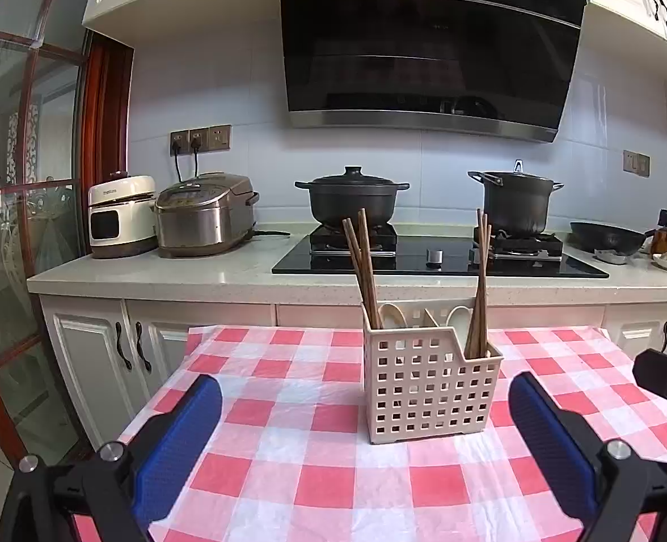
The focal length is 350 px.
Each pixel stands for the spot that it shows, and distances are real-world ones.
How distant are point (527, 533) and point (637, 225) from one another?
1506 mm

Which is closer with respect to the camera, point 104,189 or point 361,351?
point 361,351

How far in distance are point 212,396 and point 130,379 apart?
0.874m

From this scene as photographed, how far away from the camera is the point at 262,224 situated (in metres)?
1.247

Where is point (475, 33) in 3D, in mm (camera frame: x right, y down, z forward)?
(389, -693, 781)

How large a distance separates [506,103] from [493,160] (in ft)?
0.771

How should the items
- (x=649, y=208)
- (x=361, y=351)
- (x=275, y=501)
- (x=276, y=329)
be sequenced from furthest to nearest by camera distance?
(x=649, y=208) → (x=276, y=329) → (x=361, y=351) → (x=275, y=501)

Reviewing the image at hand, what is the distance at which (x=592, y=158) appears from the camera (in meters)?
1.052

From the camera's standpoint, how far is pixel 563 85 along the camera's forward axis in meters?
0.827

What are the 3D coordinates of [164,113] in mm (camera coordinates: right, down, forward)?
(-675, -615, 1166)

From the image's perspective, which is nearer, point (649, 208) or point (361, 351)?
point (361, 351)

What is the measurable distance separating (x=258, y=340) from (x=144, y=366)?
1.235 ft

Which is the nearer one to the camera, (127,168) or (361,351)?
(361,351)

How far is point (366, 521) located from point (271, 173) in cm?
112.7

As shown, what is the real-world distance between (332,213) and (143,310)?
20.24 inches

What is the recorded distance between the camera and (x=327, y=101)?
0.995 meters

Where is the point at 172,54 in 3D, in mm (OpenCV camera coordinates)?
(-665, -859, 1098)

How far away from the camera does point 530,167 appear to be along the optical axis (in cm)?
110.2

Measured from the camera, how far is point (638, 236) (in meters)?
0.860

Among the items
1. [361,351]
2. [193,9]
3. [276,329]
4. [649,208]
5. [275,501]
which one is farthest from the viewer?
[649,208]

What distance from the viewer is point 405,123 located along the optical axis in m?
1.029

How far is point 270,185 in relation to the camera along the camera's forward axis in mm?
1208

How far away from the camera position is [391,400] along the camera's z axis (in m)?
0.344
